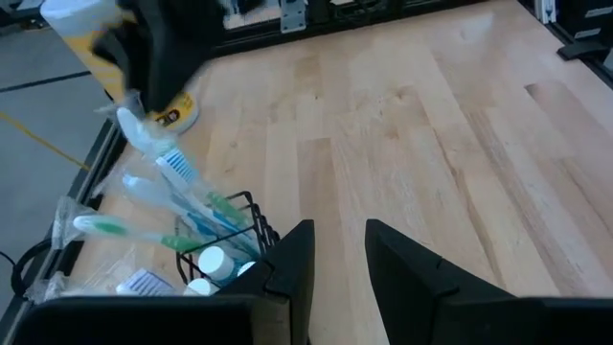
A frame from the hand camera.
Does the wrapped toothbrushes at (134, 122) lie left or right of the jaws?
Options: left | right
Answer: left
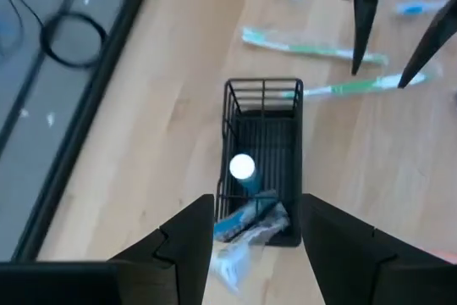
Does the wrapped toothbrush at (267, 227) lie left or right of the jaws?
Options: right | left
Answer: right
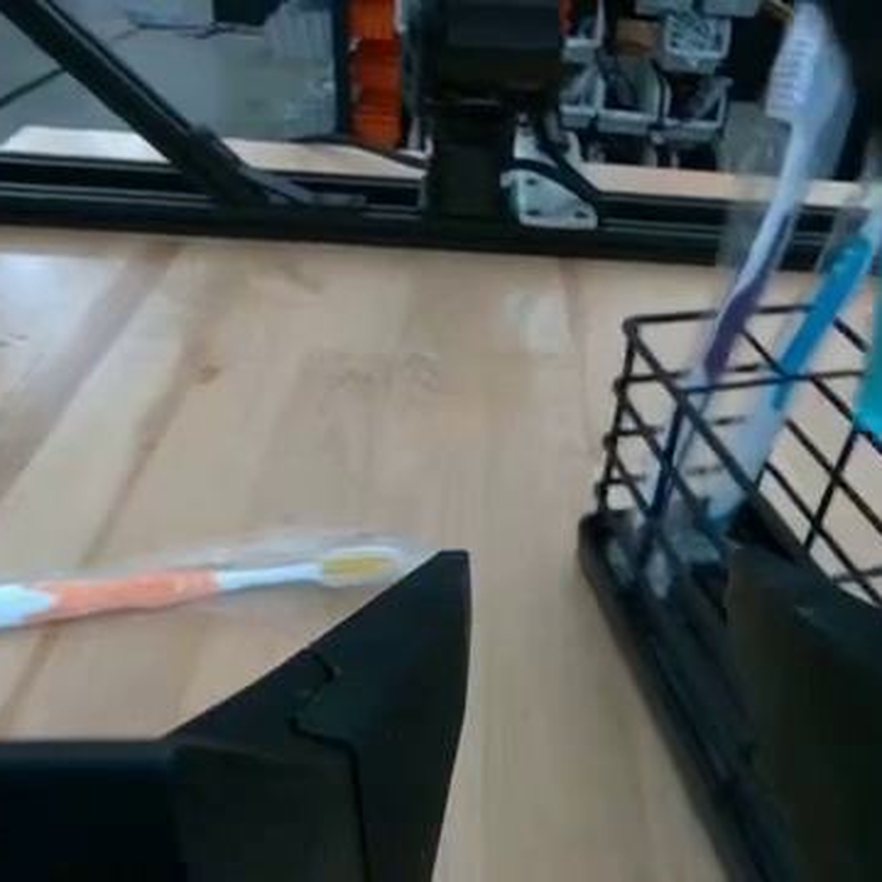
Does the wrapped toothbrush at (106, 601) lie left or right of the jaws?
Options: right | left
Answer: left
